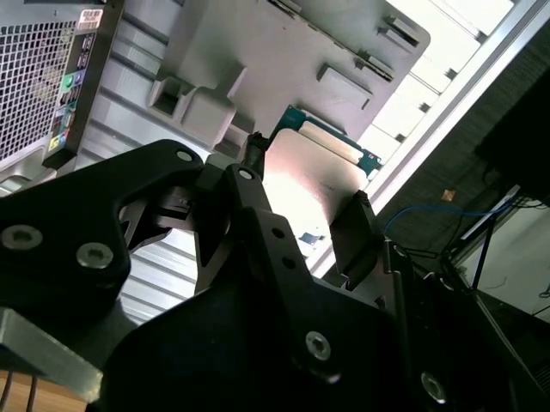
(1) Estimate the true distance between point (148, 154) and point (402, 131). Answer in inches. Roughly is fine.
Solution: 13 inches or so.
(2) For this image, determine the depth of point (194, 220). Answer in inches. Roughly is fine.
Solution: Roughly 4 inches.
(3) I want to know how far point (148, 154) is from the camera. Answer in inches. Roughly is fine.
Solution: That's 4 inches.
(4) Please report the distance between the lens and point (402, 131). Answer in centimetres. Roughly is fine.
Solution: About 38 centimetres.
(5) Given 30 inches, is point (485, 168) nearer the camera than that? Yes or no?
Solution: No
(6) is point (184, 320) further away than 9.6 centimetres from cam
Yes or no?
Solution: No
